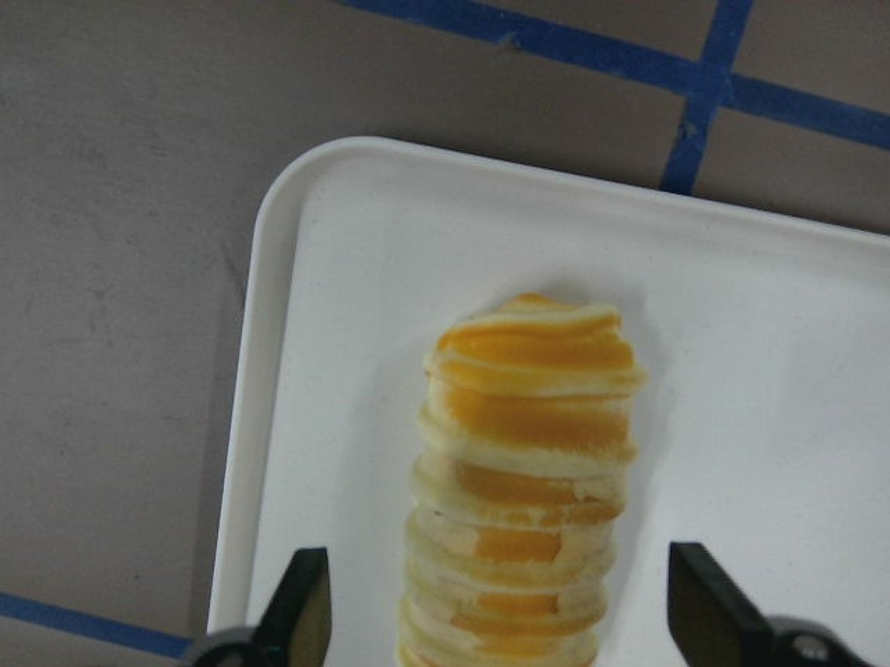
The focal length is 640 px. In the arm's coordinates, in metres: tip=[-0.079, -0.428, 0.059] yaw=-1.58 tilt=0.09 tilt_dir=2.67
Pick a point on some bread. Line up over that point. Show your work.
Bread: pixel (524, 459)
Where the gripper would land: (494, 534)
Error right in the picture ≈ 0.008 m
Error up in the picture ≈ 0.022 m
Picture right, in the arm's axes = (cos(yaw), sin(yaw)) = (cos(-1.58), sin(-1.58)) = (-0.009, -1.000)
Picture up, in the arm's axes = (-sin(yaw), cos(yaw)) = (1.000, -0.009)
Move = error right * picture right + error up * picture up = 0.008 * (-0.009, -1.000) + 0.022 * (1.000, -0.009) = (0.022, -0.008) m
New position = tip + move = (-0.079, -0.428) + (0.022, -0.008) = (-0.057, -0.436) m
Length of the move = sqrt(0.022^2 + (-0.008)^2) = 0.023 m
Lined up before moving (within 0.02 m)? 0.023 >= 0.02, so no
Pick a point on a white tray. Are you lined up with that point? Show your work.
White tray: pixel (779, 416)
Where the gripper would land: (494, 534)
Error right in the picture ≈ 0.095 m
Error up in the picture ≈ 0.020 m
Picture right, in the arm's axes = (cos(yaw), sin(yaw)) = (cos(-1.58), sin(-1.58)) = (-0.009, -1.000)
Picture up, in the arm's axes = (-sin(yaw), cos(yaw)) = (1.000, -0.009)
Move = error right * picture right + error up * picture up = 0.095 * (-0.009, -1.000) + 0.020 * (1.000, -0.009) = (0.019, -0.095) m
New position = tip + move = (-0.079, -0.428) + (0.019, -0.095) = (-0.060, -0.523) m
Length of the move = sqrt(0.019^2 + (-0.095)^2) = 0.097 m
Lined up (within 0.02 m)? 0.097 >= 0.02, so no
